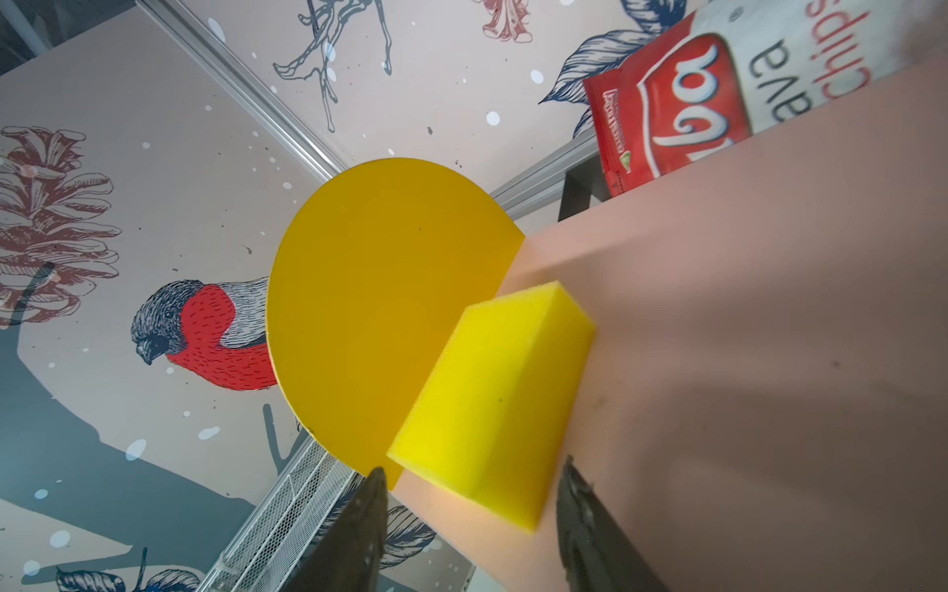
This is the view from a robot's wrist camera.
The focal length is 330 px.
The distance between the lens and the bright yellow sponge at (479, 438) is 12 cm.
